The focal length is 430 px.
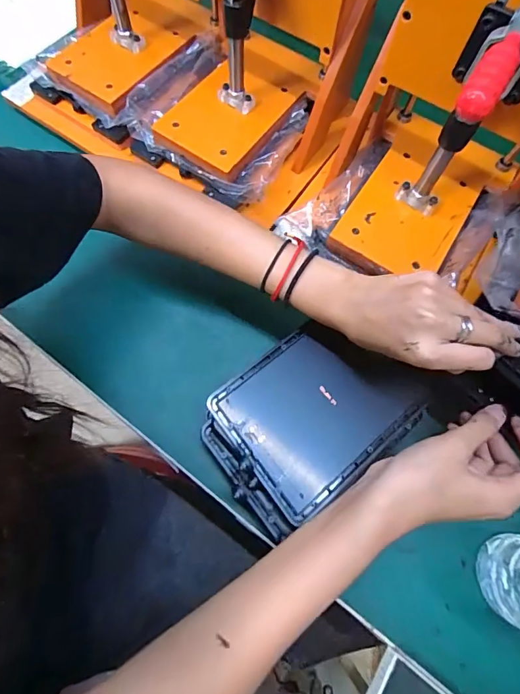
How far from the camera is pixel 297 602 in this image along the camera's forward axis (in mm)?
302

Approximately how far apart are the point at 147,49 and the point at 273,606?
545 mm

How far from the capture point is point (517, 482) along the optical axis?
0.32 metres

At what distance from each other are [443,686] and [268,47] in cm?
63.0

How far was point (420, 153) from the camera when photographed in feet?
1.39

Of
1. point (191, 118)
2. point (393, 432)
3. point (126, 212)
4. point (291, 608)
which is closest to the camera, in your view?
point (291, 608)

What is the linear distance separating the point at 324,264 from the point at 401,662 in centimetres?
29.9

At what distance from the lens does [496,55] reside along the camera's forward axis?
21.2cm

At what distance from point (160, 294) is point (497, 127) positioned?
34.7 centimetres

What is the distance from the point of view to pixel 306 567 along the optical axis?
1.011 feet

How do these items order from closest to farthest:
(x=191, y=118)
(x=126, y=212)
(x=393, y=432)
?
1. (x=126, y=212)
2. (x=393, y=432)
3. (x=191, y=118)

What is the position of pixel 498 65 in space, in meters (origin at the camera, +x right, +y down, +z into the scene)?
(0.130, -0.155, 0.210)

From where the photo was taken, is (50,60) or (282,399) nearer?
(282,399)

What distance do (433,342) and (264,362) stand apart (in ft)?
0.48

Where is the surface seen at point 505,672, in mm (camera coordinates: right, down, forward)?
(186, 238, 373)

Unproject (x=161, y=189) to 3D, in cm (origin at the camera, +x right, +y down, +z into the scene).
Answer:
(-8.1, -13.2, 33.3)

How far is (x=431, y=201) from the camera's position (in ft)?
1.30

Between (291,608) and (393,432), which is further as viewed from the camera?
(393,432)

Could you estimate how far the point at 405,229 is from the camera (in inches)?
15.78

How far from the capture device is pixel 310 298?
33.9 centimetres

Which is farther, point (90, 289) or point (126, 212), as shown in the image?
point (90, 289)

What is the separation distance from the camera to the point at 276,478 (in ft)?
1.17

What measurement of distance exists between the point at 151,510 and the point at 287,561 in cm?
23.7
